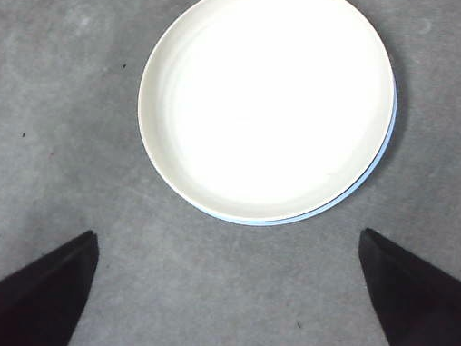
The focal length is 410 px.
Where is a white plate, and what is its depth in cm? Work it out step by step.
Pixel: (267, 93)
Edge pixels: (138, 102), (394, 102)
Apparent span = 394 - 138 = 256 px
Actual span ~ 21.4 cm
Depth = focal length * actual span / apparent span = 410 * 21.4 / 256 = 34.3 cm
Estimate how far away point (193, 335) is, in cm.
30.7
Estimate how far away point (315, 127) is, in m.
0.337
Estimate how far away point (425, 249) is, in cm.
28.9
